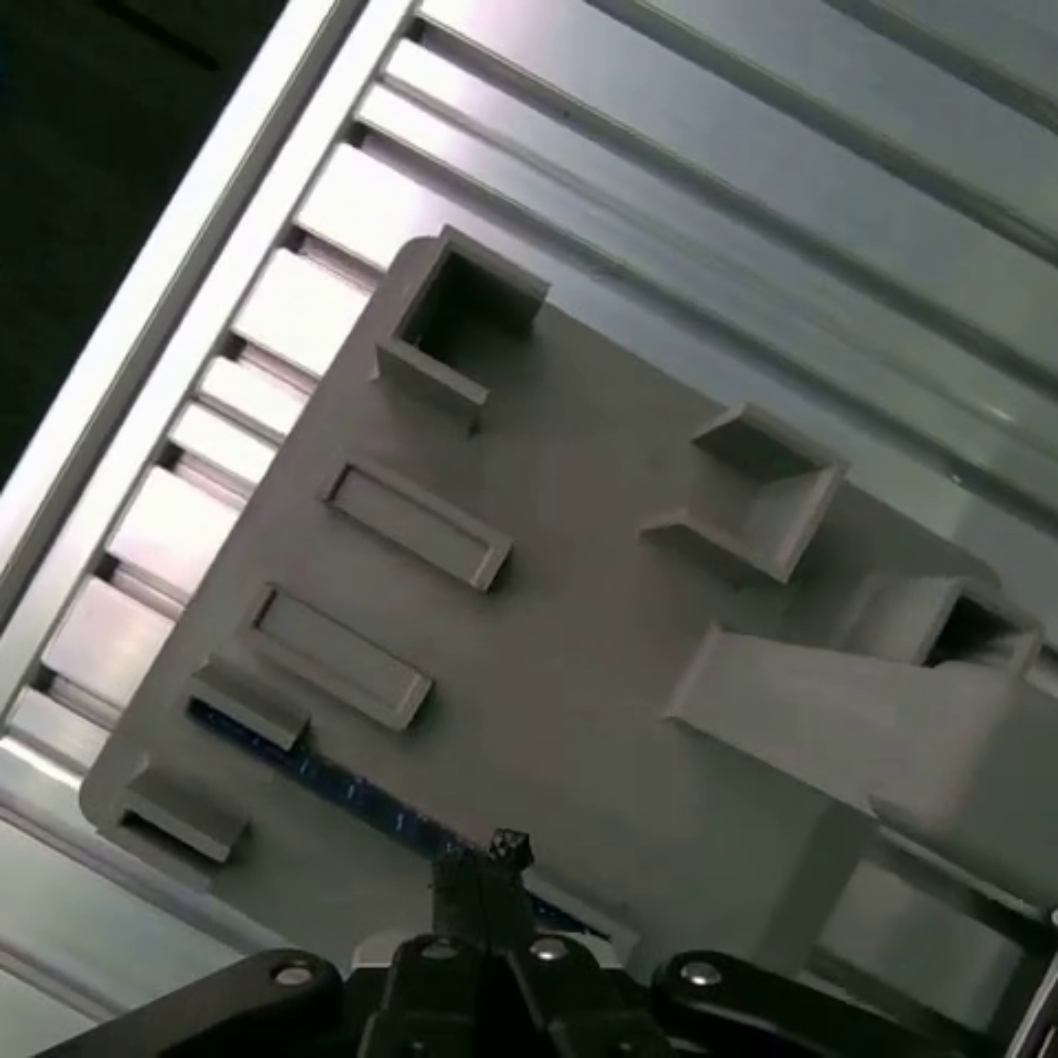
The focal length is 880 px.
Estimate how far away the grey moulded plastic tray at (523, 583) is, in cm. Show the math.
Real span ~ 23.8 cm
Edges: (244, 512), (900, 901)
Apparent span = sqrt((900 - 244)**2 + (901 - 512)**2) = 763 px
Distance from the camera = focal length * real span / apparent span = 880 * 23.8 / 763 = 27.4 cm
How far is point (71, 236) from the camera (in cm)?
106.0
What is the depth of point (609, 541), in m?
0.27
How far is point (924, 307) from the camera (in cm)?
27.9
